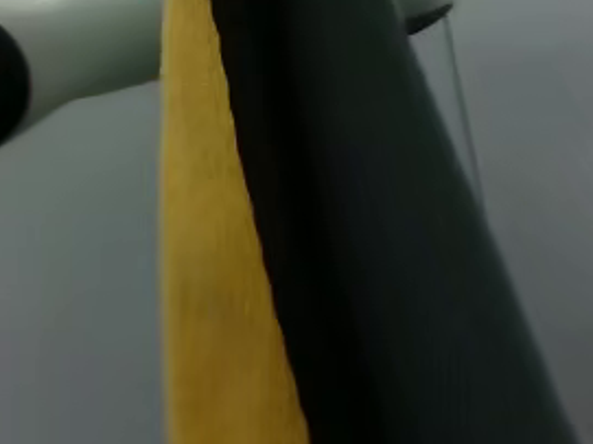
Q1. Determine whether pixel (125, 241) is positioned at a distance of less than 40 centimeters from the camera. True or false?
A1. false

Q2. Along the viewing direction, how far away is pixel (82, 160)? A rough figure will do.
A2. about 80 centimeters

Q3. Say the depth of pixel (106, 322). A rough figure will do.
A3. about 81 centimeters

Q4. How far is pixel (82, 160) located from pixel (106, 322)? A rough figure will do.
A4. about 10 centimeters

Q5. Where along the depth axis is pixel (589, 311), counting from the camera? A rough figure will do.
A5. about 80 centimeters

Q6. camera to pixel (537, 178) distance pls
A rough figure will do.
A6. about 79 centimeters

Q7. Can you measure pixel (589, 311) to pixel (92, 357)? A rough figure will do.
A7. about 30 centimeters

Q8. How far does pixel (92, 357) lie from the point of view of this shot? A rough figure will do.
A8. about 81 centimeters

